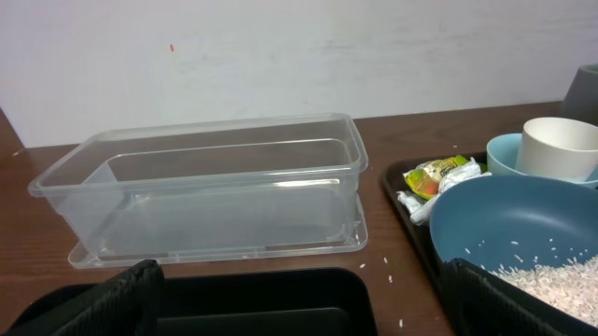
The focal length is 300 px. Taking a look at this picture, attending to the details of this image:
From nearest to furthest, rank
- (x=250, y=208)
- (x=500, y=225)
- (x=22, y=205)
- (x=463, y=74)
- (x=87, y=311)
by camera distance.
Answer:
(x=87, y=311)
(x=250, y=208)
(x=500, y=225)
(x=22, y=205)
(x=463, y=74)

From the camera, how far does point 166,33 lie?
1.702 feet

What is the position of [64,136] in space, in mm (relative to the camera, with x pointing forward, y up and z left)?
(602, 65, 476)

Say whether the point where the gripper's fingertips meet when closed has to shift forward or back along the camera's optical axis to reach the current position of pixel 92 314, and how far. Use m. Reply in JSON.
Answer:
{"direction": "back", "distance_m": 0.027}

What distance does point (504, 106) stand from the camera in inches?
24.19

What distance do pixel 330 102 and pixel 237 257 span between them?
1.243 ft

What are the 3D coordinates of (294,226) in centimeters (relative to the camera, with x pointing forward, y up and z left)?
(31.4, -5.9, 0.7)

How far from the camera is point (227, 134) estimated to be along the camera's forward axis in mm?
378

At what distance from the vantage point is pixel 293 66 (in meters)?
0.56

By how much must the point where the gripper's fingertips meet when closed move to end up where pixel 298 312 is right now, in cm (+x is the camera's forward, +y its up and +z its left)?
(16.7, -9.1, 0.1)

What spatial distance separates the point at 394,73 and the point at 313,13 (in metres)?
0.19

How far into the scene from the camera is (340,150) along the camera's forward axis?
1.173 ft

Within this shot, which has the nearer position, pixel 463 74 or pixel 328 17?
pixel 328 17

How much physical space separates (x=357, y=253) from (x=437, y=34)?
44.6 centimetres

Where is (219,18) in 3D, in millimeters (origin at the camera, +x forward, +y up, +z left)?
(512, 256, 139)

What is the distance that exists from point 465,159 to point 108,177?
462 millimetres

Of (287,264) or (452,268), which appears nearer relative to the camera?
(452,268)

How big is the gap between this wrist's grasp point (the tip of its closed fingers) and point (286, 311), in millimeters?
192

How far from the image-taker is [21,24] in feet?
1.64

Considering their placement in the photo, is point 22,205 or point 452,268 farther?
point 22,205

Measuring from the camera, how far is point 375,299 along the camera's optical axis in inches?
10.59

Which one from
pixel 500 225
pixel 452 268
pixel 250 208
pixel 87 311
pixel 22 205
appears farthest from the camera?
pixel 22 205

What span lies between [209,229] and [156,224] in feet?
0.17

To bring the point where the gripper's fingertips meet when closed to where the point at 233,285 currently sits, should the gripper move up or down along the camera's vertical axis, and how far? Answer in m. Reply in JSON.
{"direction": "down", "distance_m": 0.065}

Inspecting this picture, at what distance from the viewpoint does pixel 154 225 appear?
0.31 meters

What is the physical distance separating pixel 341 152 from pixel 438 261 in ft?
0.51

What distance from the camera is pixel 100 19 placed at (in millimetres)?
502
